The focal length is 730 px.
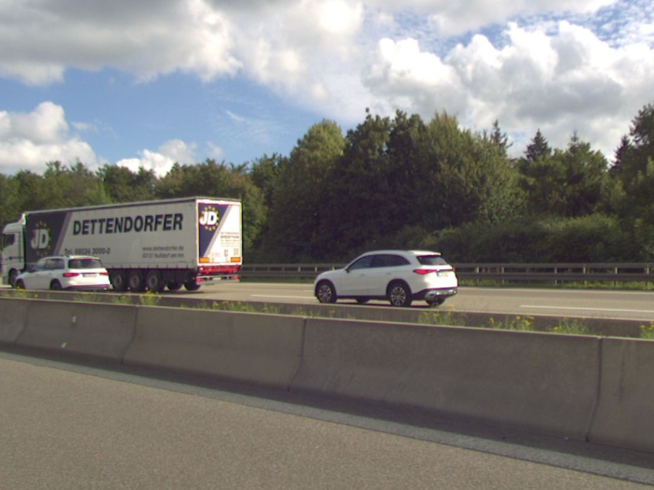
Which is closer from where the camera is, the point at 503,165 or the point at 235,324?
the point at 235,324

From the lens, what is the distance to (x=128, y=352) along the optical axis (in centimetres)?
1048

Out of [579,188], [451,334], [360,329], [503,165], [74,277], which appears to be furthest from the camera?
[579,188]

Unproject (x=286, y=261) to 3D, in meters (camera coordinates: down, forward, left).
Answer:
(1.07, 50.66, 2.72)

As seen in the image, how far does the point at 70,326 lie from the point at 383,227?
114 feet

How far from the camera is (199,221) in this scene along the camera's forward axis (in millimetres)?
30440

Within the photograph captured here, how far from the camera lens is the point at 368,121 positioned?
50.4 metres

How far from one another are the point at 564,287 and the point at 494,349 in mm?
25021

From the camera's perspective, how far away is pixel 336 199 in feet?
158

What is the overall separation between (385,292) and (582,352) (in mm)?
14766

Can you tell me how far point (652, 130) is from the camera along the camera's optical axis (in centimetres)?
4473

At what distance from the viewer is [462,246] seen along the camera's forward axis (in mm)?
40797

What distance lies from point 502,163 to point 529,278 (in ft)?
52.0

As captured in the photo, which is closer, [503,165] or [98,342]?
[98,342]

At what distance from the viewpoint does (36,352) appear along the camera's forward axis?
12260mm

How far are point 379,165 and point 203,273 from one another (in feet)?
64.3

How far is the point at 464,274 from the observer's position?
19908 mm

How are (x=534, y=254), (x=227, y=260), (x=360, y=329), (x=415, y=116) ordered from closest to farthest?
(x=360, y=329), (x=227, y=260), (x=534, y=254), (x=415, y=116)

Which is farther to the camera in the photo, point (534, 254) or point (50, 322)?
point (534, 254)

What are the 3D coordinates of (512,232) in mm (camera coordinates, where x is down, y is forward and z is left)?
(-652, 38159, -9928)

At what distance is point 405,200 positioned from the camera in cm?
4635

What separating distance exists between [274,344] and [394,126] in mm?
43337

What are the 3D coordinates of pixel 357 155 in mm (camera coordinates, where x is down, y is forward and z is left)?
(-5706, 47540, -2076)
